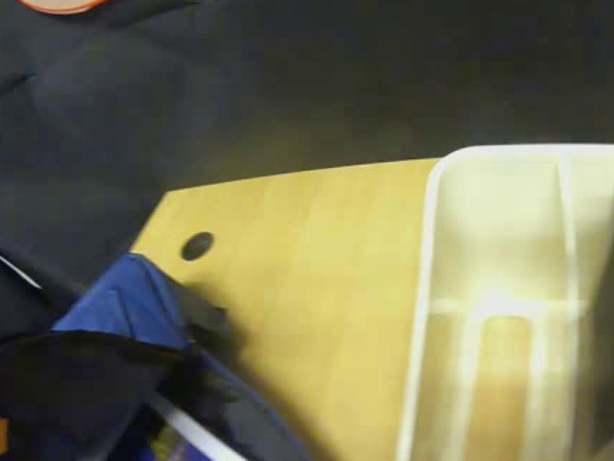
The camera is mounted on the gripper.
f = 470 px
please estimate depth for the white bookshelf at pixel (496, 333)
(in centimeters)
37.6 centimeters.
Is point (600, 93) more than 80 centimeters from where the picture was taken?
No.
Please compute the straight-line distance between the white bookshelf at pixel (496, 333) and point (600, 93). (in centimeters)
31.7 centimeters.
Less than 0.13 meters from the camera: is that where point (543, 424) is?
No.
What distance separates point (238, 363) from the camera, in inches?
18.3 inches.
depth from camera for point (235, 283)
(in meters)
0.555 meters.
